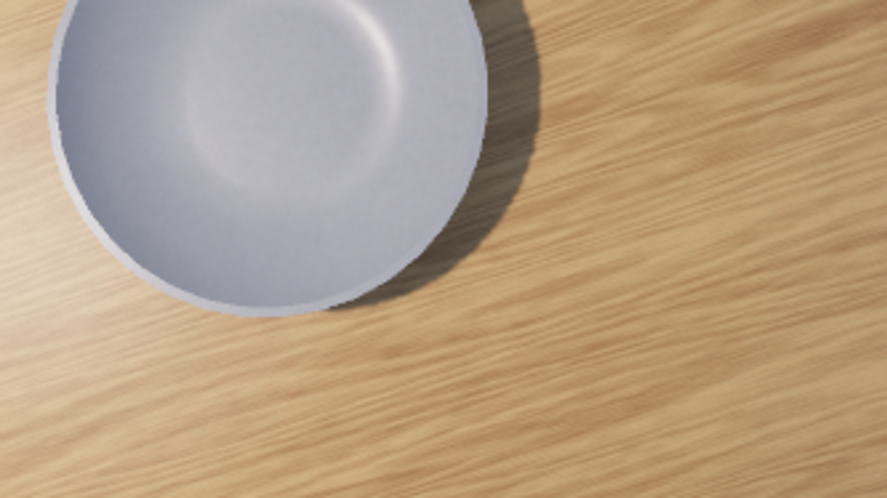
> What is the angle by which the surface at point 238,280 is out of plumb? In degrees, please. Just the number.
43
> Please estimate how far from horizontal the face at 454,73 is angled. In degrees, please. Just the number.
47
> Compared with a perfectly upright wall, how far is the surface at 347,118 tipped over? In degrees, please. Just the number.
90
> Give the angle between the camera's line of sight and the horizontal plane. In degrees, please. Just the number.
88
